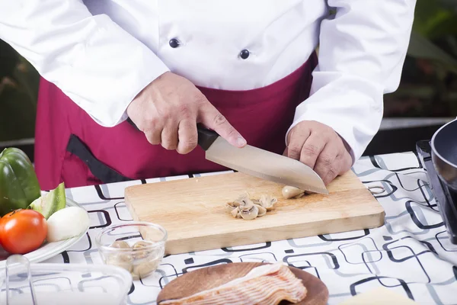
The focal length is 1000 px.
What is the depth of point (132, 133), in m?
1.593
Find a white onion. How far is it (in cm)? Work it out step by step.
Position in the image: (67, 223)
Edges: (47, 233), (87, 213)
Apparent size = √((87 - 47)² + (233 - 213)²) = 45 px
True size ≈ 5.9 cm
Depth = focal length × true size / apparent size = 1000 × 5.9 / 45 = 131.1 cm
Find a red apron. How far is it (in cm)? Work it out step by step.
Position in the image: (130, 146)
Edges: (34, 155), (308, 94)
Apparent size = √((308 - 34)² + (155 - 94)²) = 281 px
True size ≈ 46.4 cm
Depth = focal length × true size / apparent size = 1000 × 46.4 / 281 = 165.1 cm
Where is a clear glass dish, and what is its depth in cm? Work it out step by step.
Position in the image: (133, 247)
Edges: (95, 243), (164, 249)
Apparent size = √((164 - 95)² + (249 - 243)²) = 69 px
True size ≈ 8.9 cm
Depth = focal length × true size / apparent size = 1000 × 8.9 / 69 = 129.0 cm
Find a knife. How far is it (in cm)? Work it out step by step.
Position in the image: (258, 162)
Edges: (129, 119), (327, 189)
Apparent size = √((327 - 129)² + (189 - 119)²) = 210 px
True size ≈ 30.9 cm
Depth = focal length × true size / apparent size = 1000 × 30.9 / 210 = 147.1 cm
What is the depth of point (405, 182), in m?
1.537
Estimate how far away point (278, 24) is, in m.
1.534
